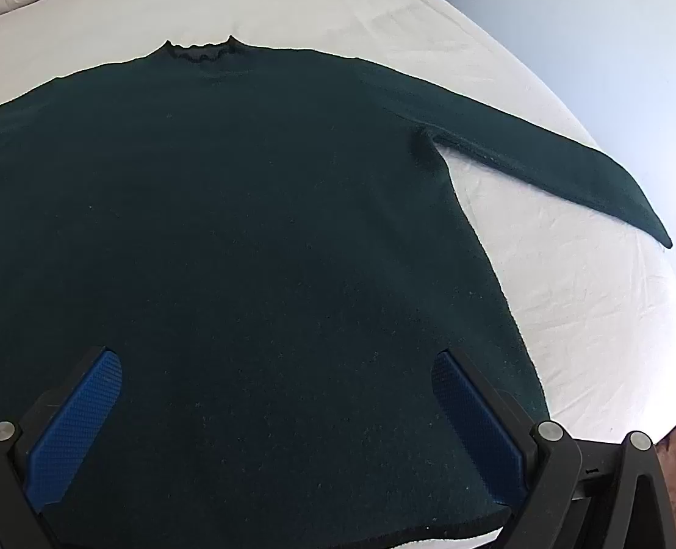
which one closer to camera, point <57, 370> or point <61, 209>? point <57, 370>
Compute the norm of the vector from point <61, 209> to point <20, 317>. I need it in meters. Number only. 0.120
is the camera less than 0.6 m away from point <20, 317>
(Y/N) Y
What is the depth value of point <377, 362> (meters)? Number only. 0.281
